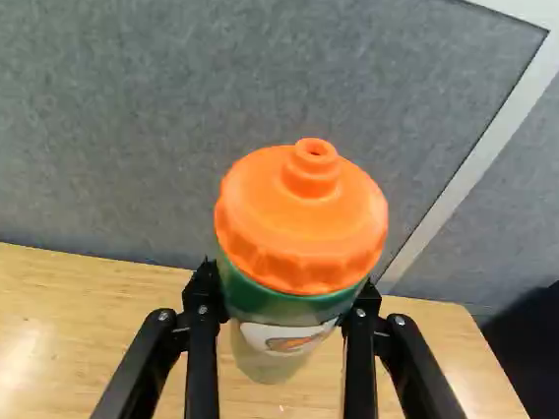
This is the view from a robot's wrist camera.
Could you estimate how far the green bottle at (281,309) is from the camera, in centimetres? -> 8.6
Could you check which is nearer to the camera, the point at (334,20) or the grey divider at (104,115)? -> point at (334,20)
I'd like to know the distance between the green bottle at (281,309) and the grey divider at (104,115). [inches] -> 14.3
